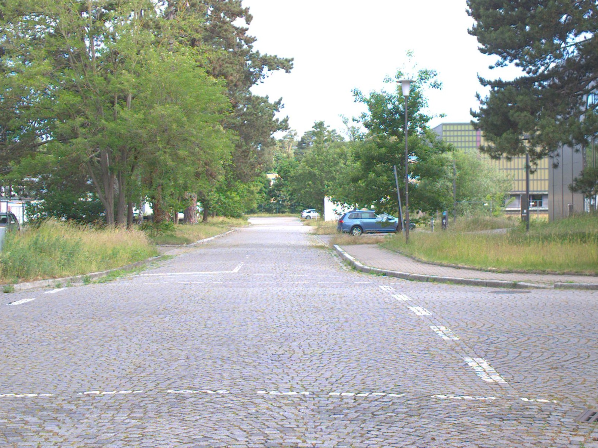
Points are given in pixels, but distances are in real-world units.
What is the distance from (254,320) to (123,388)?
604cm

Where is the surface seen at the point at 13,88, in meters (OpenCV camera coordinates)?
(-12.10, -5.71, 54.22)

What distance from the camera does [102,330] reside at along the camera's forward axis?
51.1ft

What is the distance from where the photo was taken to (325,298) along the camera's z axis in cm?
2082

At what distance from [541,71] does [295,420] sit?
3820cm

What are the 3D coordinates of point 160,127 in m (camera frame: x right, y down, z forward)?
(-5.76, -3.98, 53.30)

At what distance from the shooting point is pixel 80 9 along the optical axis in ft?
184

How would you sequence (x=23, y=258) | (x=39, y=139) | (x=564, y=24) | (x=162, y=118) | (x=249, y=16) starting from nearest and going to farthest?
(x=23, y=258), (x=564, y=24), (x=162, y=118), (x=39, y=139), (x=249, y=16)

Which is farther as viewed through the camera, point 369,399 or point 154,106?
point 154,106

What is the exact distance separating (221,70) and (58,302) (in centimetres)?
4728

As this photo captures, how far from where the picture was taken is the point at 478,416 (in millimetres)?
9610

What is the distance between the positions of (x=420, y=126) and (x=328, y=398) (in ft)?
139

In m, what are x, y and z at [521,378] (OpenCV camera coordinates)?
(2.02, 1.38, 11.60)

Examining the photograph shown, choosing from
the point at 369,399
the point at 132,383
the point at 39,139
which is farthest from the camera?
the point at 39,139

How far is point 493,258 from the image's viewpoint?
30.5 meters

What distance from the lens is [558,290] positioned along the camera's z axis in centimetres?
2303

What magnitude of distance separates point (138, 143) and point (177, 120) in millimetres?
2478

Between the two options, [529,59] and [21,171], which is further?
[21,171]

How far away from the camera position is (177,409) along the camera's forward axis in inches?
377

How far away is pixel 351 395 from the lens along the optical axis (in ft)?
33.7

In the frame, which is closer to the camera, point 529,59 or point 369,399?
point 369,399

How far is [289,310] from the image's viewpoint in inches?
720

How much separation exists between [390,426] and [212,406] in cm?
147
